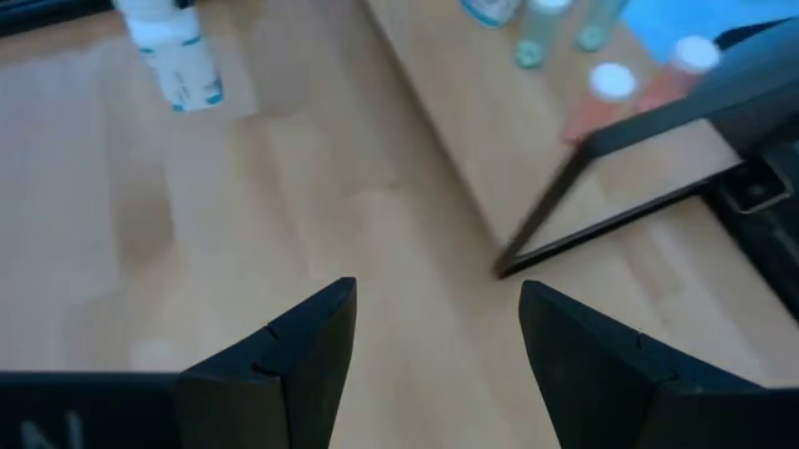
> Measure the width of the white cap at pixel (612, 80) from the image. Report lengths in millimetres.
approximately 29 millimetres
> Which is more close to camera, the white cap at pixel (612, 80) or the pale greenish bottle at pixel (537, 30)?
the white cap
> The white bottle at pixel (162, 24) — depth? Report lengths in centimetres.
approximately 23.3 centimetres
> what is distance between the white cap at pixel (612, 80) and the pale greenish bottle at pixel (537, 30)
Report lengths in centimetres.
approximately 8.0 centimetres
